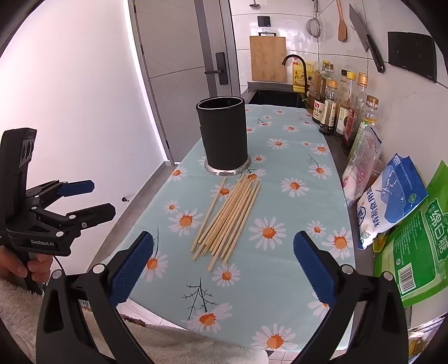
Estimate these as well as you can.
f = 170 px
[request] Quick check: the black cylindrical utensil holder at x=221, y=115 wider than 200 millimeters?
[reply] no
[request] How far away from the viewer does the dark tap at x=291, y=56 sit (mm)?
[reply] It's 755 millimeters away.
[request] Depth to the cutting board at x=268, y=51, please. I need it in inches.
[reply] 35.1 inches, roughly.
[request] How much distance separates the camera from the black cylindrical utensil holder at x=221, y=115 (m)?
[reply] Around 0.317 meters.
